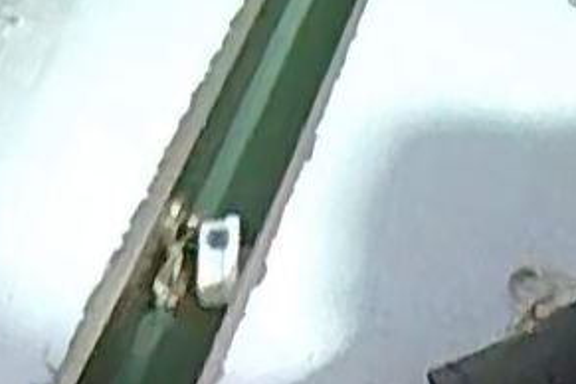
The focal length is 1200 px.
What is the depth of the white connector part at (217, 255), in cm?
40.4
